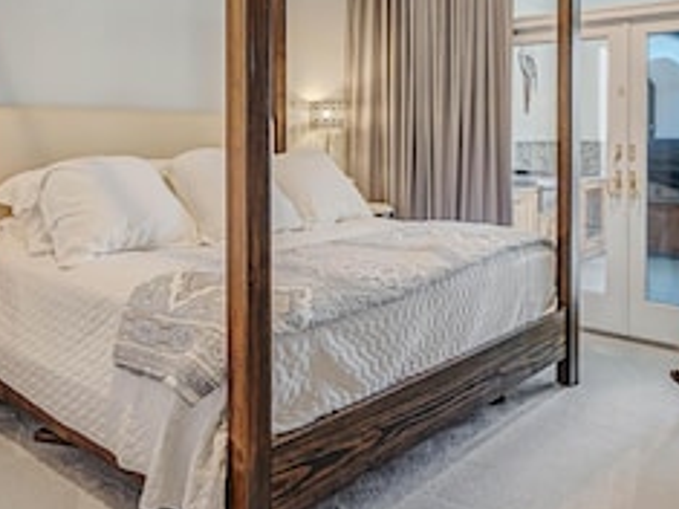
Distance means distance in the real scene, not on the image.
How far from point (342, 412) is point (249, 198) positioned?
0.78 meters

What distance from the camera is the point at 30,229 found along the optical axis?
3.27 meters

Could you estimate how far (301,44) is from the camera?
4800mm

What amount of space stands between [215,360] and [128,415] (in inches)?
16.8

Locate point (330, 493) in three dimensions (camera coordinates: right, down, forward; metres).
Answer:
(0.00, 0.67, 2.26)

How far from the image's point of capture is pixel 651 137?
4012 millimetres

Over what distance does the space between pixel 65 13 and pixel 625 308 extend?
138 inches

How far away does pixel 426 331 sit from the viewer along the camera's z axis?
8.61 ft

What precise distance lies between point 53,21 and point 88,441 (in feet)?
7.12

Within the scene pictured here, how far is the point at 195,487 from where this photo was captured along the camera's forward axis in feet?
6.68

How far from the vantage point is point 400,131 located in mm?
4889

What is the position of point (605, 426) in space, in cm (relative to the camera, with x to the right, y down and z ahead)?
(111, 68, 301)

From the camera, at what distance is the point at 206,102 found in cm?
433

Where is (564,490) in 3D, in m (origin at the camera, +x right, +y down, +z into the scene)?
(0.78, 0.77, 2.52)

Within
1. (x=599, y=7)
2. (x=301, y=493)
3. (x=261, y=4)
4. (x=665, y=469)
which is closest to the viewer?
(x=261, y=4)

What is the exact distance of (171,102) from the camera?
4.18 meters

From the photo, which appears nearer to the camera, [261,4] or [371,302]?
[261,4]

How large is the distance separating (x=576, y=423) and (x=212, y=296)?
5.59ft

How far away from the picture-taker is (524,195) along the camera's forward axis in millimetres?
4665

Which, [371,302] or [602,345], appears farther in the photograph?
[602,345]

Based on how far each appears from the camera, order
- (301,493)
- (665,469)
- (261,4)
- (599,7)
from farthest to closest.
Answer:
1. (599,7)
2. (665,469)
3. (301,493)
4. (261,4)

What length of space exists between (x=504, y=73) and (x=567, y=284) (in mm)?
1535
